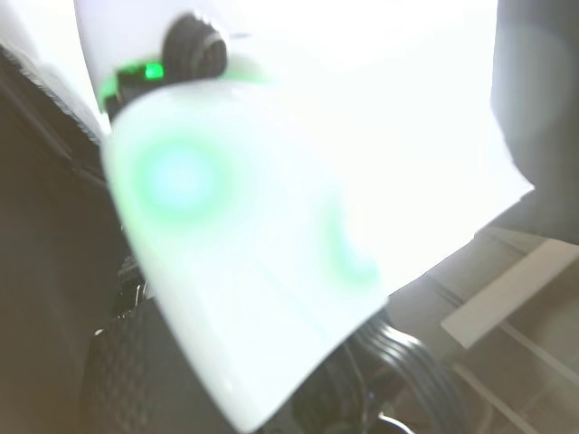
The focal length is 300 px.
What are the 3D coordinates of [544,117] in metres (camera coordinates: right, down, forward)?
(0.419, -0.217, 0.501)

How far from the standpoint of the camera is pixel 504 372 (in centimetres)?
161.8

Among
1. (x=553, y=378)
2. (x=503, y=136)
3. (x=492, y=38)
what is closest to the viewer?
(x=492, y=38)

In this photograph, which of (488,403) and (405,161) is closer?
(405,161)

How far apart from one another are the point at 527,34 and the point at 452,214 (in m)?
0.31

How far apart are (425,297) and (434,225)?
1.45 metres

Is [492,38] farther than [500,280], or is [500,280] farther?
[500,280]

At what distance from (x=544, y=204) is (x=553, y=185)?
0.07 meters

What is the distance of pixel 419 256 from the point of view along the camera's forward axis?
0.64m

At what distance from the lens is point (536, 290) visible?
1.68 m

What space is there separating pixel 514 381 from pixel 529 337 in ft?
0.85

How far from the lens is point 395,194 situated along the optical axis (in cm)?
52.4

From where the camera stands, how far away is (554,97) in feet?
1.55

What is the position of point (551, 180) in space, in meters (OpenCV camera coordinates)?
(0.511, -0.130, 0.593)

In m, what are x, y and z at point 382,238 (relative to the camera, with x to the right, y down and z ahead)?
(0.152, -0.011, 0.566)

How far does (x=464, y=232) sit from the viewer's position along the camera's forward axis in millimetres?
660

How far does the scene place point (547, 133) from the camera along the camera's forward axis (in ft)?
1.70

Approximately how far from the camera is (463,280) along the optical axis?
186.3 centimetres

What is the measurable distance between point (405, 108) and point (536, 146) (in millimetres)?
306

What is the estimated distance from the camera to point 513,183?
1.992 ft

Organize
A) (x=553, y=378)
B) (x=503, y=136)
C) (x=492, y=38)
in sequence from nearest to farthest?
(x=492, y=38)
(x=503, y=136)
(x=553, y=378)

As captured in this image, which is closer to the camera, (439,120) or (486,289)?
(439,120)

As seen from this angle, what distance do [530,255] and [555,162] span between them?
1.54 meters
